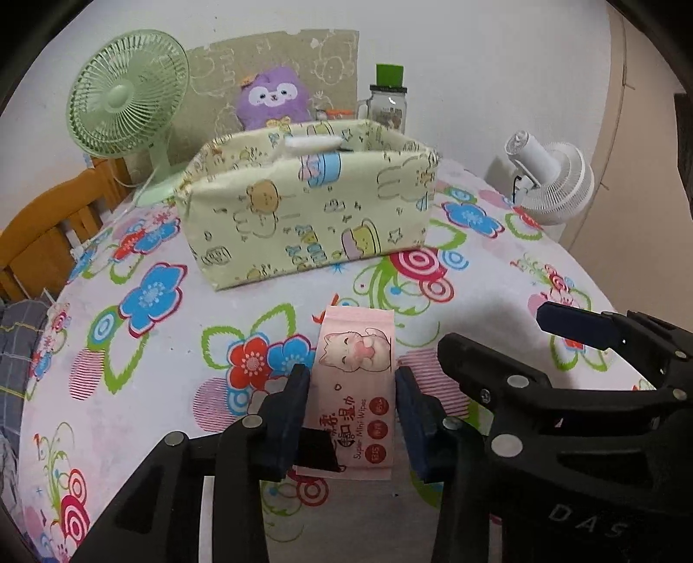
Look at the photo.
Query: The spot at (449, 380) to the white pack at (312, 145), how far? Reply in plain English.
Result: I'd say 216mm.
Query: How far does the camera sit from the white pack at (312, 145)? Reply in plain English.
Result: About 203mm from the camera.
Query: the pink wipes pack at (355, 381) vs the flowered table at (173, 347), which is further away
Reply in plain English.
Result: The more distant is the flowered table.
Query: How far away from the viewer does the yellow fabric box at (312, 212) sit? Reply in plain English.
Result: Close to 179mm.
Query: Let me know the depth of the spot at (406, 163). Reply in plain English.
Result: 172mm from the camera.
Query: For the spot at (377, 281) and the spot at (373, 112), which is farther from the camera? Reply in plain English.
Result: The spot at (373, 112), it's more distant.
